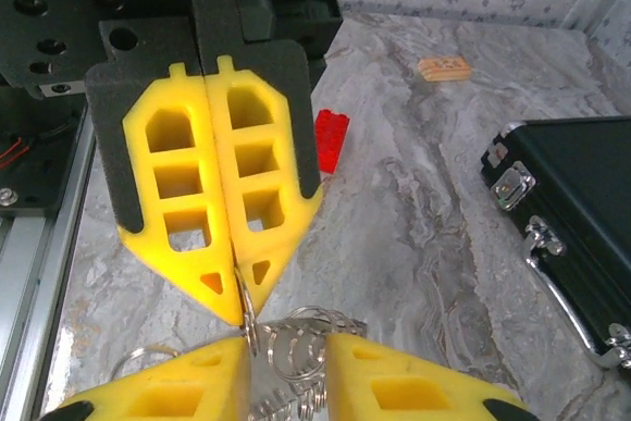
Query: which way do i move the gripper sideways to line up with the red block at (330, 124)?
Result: right
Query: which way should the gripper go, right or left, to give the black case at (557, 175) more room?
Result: left
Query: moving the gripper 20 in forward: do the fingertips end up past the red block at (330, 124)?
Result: yes
